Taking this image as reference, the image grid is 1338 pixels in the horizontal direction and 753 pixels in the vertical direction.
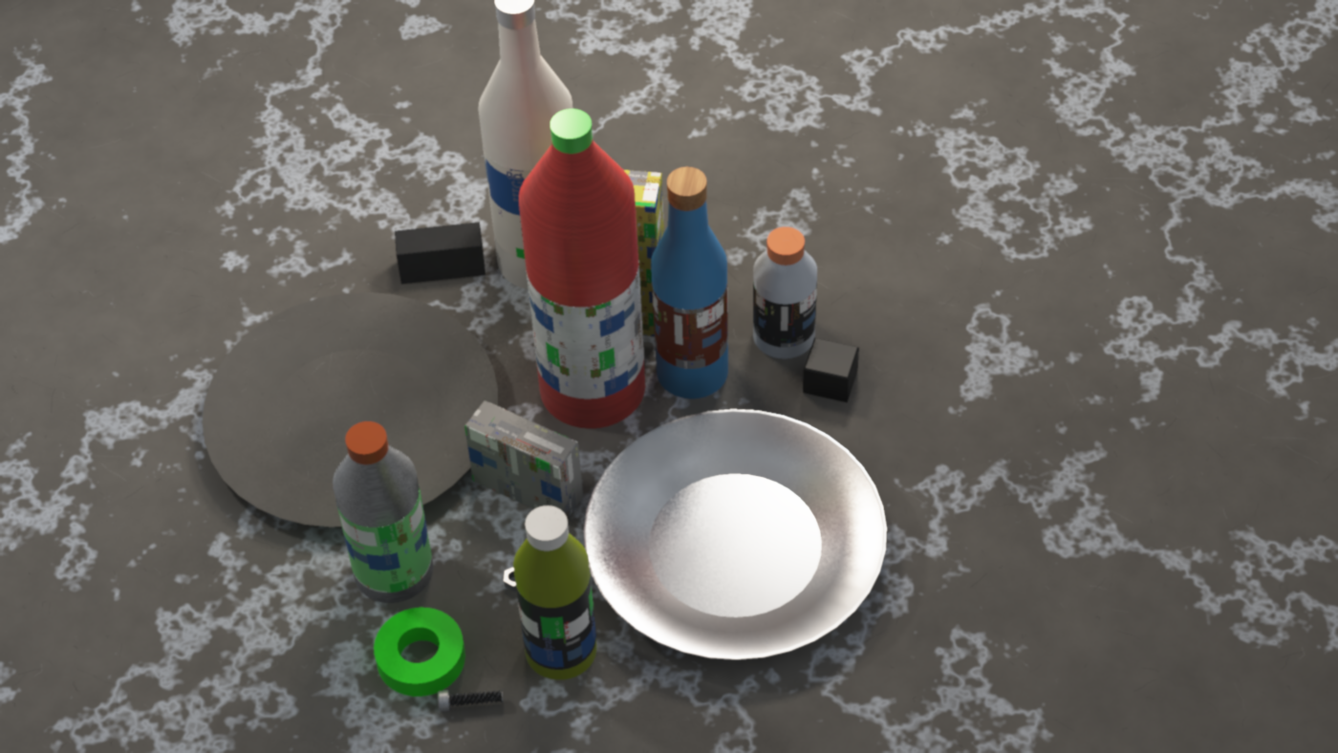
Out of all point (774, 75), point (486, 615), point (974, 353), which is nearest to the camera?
point (486, 615)

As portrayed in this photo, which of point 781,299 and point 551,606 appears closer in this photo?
point 551,606

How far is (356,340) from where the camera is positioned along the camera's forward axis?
2.017 metres

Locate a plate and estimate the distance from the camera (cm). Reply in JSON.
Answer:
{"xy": [335, 385], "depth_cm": 199.1}

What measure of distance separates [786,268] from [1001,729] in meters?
0.409

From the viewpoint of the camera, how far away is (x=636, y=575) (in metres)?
1.860

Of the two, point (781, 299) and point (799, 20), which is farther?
point (799, 20)

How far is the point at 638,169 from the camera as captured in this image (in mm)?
2140

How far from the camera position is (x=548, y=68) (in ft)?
6.241

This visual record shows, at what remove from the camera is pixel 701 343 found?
192.2cm

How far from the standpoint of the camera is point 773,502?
1.906 m

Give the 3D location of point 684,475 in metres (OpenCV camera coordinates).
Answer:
(0.013, 0.079, 1.921)

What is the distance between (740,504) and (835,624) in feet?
0.480

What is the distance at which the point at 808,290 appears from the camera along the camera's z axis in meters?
1.944

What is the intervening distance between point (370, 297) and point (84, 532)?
0.312 metres

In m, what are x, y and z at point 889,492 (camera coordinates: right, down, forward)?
(0.176, 0.093, 1.914)

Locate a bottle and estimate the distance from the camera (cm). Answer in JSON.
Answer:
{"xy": [583, 278], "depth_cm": 181.3}

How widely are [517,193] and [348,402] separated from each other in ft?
0.732

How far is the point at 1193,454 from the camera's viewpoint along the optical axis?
1929 millimetres
